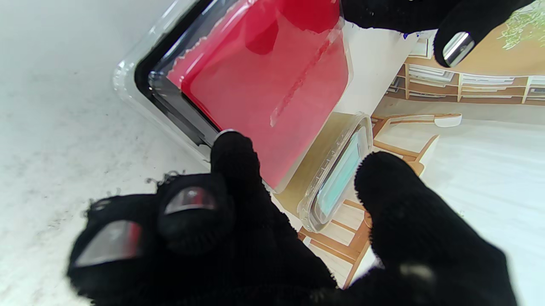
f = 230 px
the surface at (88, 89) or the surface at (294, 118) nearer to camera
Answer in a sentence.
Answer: The closer one is the surface at (88, 89).
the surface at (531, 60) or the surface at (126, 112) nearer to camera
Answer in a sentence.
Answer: The closer one is the surface at (126, 112).
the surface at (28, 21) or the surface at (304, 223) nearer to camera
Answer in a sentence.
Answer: The closer one is the surface at (28, 21).
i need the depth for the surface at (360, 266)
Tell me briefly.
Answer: 41.3 cm, roughly.
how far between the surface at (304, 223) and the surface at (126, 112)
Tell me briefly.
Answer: Close to 22.9 cm.
